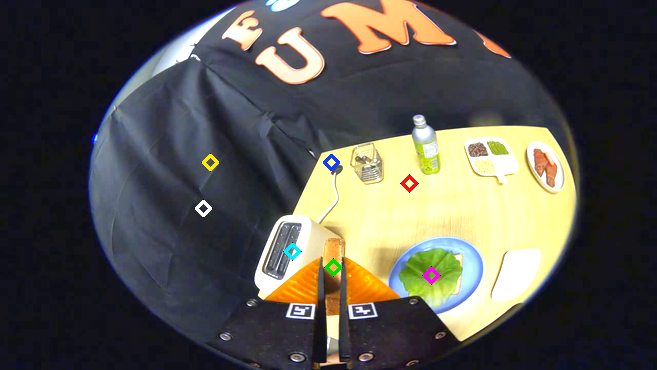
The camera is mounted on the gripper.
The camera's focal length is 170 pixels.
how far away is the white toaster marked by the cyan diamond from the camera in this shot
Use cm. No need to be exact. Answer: 32
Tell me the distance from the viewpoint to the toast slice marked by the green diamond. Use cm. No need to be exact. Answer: 12
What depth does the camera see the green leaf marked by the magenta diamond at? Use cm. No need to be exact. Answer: 25
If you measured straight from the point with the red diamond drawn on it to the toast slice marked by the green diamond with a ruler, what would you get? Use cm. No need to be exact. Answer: 41
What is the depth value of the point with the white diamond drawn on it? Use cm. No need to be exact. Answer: 65
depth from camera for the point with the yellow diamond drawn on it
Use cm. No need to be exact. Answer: 69
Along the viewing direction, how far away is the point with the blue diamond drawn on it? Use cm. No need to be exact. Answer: 75
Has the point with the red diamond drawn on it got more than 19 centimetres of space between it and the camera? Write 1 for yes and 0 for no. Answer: 1
